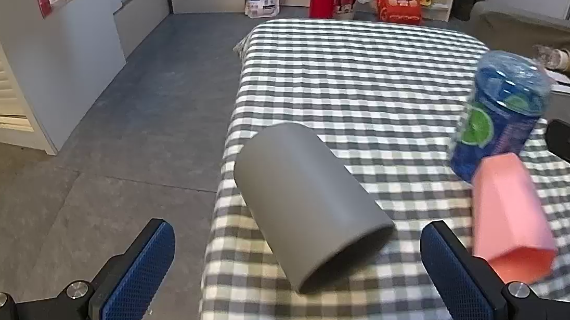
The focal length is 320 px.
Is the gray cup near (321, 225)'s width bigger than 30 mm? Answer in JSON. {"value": true}
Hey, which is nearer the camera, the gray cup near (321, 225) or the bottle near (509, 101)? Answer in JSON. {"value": "gray cup"}
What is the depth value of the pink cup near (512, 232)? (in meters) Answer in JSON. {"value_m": 0.166}
